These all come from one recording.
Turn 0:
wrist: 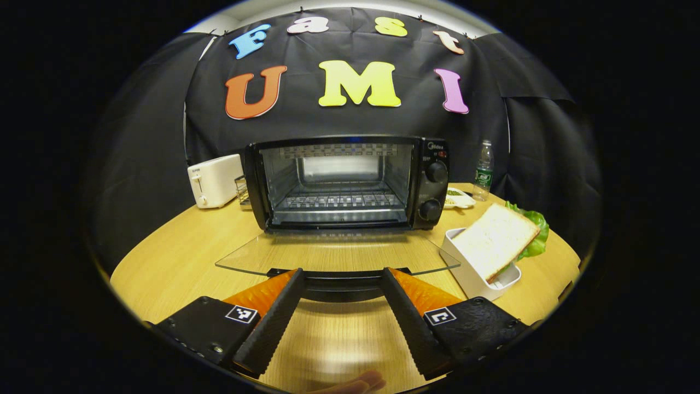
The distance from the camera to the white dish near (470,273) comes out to 0.151m.
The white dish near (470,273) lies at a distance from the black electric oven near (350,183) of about 0.369m.
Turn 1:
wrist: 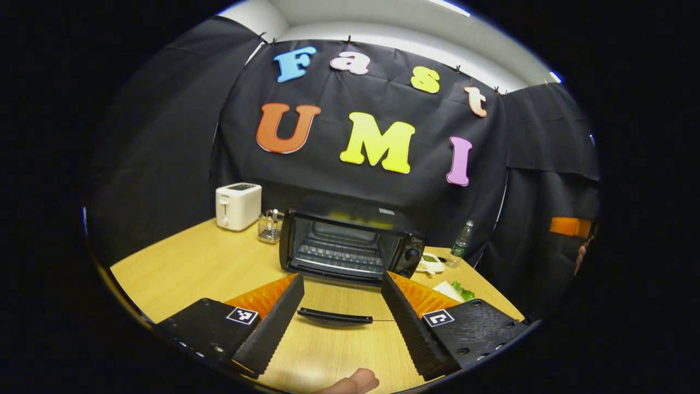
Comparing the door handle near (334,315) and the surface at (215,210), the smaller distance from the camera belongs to the door handle near (334,315).
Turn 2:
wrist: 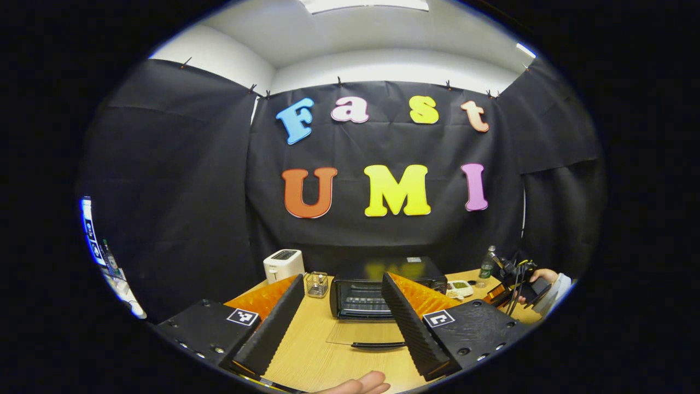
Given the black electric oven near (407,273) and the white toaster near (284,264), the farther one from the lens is the white toaster.
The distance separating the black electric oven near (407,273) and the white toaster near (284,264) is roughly 0.440m.
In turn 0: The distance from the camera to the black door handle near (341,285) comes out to 0.137m.
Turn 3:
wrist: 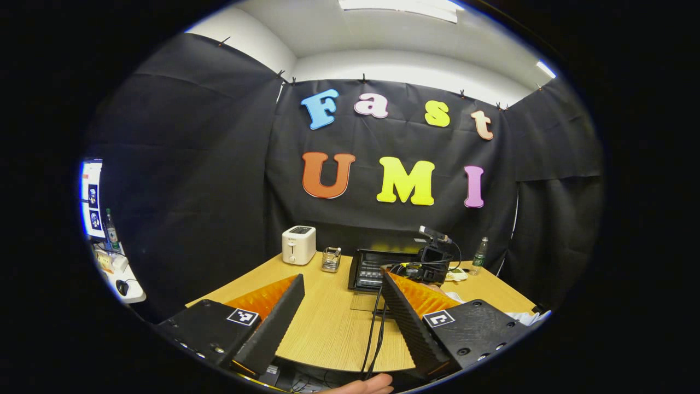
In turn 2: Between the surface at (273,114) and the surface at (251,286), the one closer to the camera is the surface at (251,286).
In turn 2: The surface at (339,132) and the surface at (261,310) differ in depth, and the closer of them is the surface at (261,310).
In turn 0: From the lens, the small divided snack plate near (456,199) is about 0.408m away.
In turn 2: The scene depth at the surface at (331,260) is 0.830m.
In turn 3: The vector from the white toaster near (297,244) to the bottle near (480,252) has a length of 0.801m.
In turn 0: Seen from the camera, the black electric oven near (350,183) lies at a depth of 0.458m.
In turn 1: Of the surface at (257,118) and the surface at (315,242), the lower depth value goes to the surface at (315,242).
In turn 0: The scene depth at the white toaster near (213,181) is 0.391m.
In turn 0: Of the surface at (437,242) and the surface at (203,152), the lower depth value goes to the surface at (437,242).
